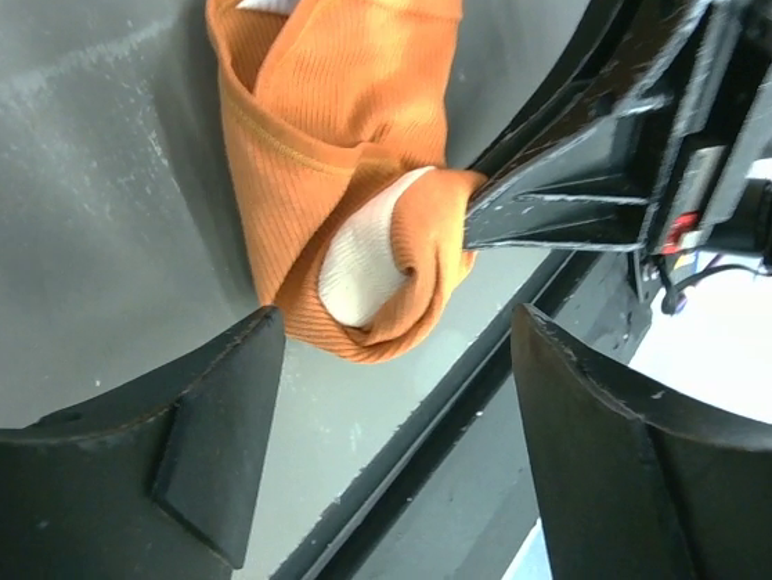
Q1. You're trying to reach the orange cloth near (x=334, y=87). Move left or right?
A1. left

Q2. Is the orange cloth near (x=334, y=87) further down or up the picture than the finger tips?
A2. up

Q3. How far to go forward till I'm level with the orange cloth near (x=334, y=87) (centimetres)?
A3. about 6.5 centimetres

